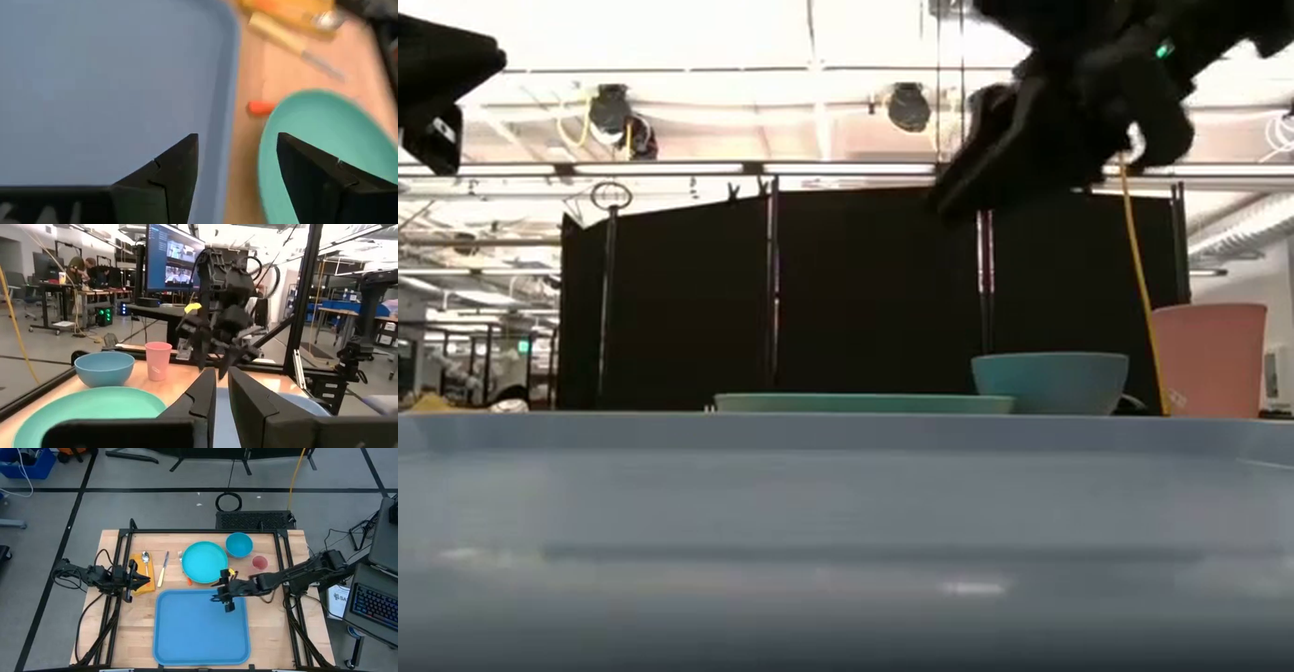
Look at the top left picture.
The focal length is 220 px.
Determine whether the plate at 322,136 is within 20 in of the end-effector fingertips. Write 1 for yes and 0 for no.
1

